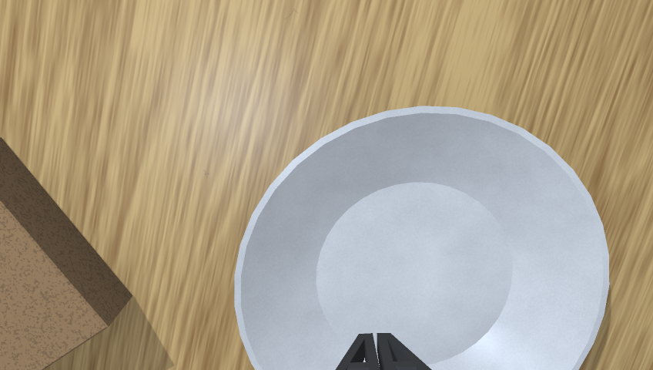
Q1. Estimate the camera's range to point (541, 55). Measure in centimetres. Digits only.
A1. 24

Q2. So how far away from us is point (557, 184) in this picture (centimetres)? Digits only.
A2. 24

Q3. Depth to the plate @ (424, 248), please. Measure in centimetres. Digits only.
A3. 26

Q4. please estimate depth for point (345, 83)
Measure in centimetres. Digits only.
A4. 24

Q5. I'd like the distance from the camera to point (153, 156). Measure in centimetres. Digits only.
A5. 25

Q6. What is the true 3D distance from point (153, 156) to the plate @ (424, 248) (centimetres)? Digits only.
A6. 14

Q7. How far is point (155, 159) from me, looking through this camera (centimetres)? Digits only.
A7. 25

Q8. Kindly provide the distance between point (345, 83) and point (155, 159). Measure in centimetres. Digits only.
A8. 10

